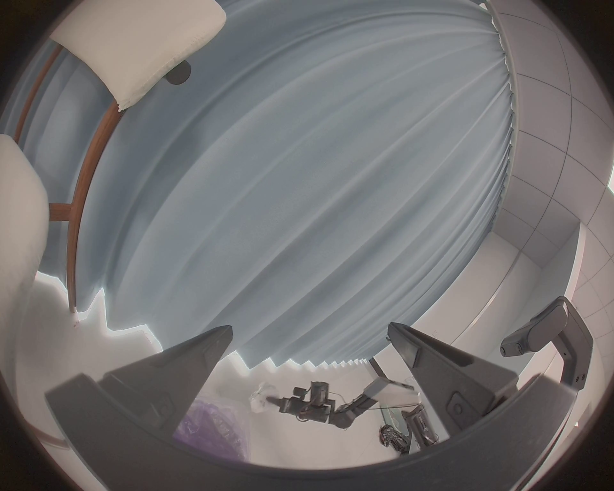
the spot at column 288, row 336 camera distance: 23 inches.
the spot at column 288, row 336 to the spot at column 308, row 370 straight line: 26 inches.
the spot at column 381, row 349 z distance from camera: 75 inches.
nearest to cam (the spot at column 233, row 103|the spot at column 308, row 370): The spot at column 233, row 103.
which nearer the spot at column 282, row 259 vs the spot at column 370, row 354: The spot at column 282, row 259.
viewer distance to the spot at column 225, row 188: 11 inches.
